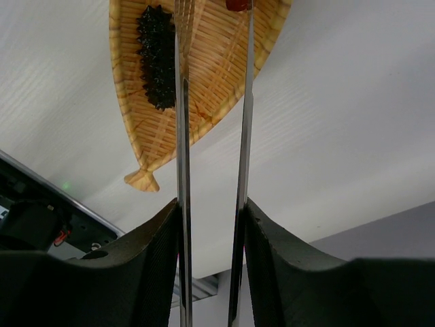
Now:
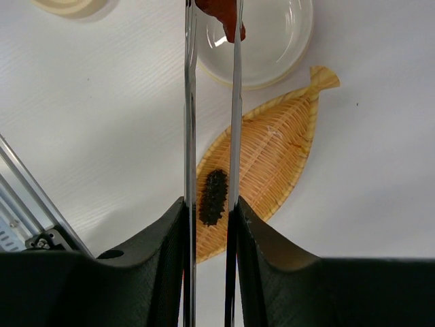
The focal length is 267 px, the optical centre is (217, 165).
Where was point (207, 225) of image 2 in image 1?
[161, 108]
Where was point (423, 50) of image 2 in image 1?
out of view
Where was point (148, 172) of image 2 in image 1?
[52, 40]
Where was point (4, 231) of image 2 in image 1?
out of view
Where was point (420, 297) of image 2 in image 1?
on the gripper
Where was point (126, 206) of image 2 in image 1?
[49, 104]
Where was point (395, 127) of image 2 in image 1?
out of view
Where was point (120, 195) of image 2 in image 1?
[33, 89]
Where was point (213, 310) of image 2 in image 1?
[208, 218]
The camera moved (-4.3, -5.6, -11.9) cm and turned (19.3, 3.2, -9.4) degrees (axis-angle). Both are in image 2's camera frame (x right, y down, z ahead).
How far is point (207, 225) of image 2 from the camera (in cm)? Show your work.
In image 1: (161, 108)
Lens distortion: small
With the camera's turn undone = (161, 108) rotated by (-19.3, -3.2, 9.4) degrees = (149, 189)
Shift in x = 149 - 207 = -58 px
Pixels from centre = 149 - 217 = -68 px
Depth = (focal length * move right - pixels from centre * move ahead) / shift = (267 * (-4.3) - (-68) * (-11.9)) / (-58) = (-1148.1 - 809.2) / (-58) = -1957.3 / (-58) = 33.7 cm
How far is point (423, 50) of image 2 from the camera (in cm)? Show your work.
In image 1: out of view, so can't triangulate
Depth ≈ 26.7 cm
